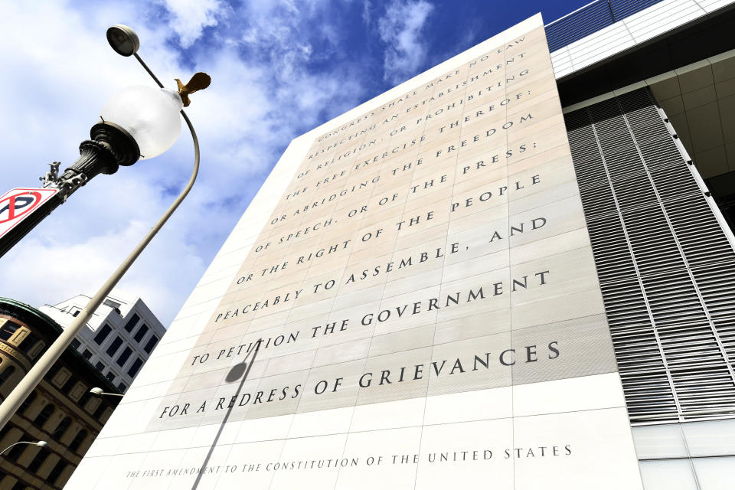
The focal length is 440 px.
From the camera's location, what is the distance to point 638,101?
55.5 feet

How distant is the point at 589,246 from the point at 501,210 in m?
3.06

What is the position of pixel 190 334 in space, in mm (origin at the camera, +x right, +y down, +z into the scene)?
(-7533, 3823, 18609)

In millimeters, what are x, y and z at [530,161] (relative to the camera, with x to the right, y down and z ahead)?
(5142, -2613, 13773)

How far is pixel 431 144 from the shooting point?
18594mm

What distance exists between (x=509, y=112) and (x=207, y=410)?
14971 mm

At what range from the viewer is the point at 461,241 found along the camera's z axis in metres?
13.0

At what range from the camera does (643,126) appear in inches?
612

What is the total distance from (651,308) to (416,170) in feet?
32.3

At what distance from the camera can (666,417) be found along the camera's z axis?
27.6 ft

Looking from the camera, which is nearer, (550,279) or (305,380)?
(550,279)

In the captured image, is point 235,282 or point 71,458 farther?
point 71,458

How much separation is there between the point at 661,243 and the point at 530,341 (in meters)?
4.95

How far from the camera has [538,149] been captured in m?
14.0

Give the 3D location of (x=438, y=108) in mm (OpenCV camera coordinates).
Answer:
(3402, -6564, 21031)

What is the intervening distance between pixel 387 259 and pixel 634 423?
7.94 m

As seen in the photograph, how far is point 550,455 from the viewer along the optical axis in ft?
25.1

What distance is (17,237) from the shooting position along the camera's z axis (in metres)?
4.70

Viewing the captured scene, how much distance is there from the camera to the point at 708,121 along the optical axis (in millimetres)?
17922

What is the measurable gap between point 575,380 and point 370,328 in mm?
5676

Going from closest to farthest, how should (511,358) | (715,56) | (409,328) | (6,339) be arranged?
(511,358) < (409,328) < (715,56) < (6,339)

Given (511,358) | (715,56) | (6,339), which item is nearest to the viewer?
(511,358)
